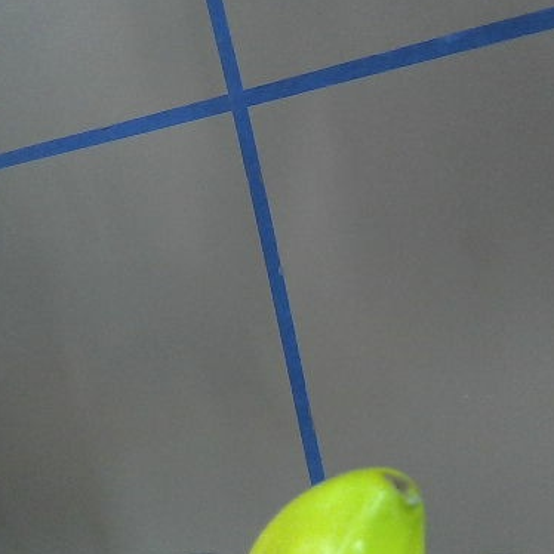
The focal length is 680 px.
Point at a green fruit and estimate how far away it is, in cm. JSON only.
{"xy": [357, 520], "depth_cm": 14.0}
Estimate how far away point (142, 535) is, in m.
0.477
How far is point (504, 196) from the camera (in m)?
0.351
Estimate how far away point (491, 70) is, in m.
0.344
